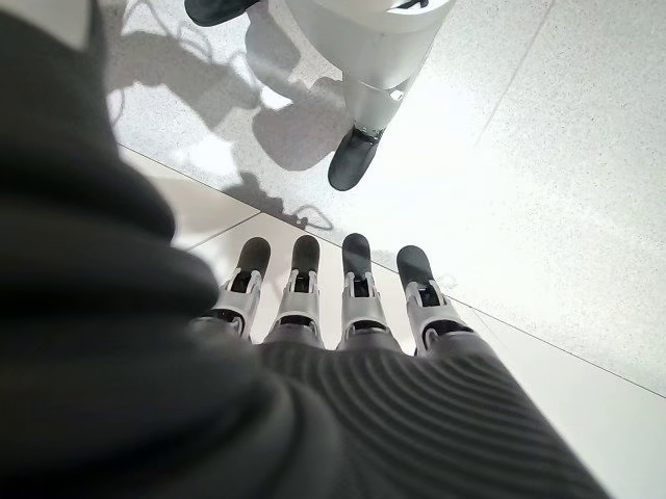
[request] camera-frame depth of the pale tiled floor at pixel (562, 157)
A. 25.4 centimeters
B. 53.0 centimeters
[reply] B. 53.0 centimeters
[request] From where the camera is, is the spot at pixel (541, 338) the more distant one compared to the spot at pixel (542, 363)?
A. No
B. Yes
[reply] B. Yes
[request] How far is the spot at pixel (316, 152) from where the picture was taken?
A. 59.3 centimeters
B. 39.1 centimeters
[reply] A. 59.3 centimeters
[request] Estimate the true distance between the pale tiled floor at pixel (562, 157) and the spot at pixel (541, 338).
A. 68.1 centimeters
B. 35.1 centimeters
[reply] B. 35.1 centimeters
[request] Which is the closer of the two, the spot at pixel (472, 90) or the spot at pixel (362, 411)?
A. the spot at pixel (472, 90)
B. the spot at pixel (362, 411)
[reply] B. the spot at pixel (362, 411)
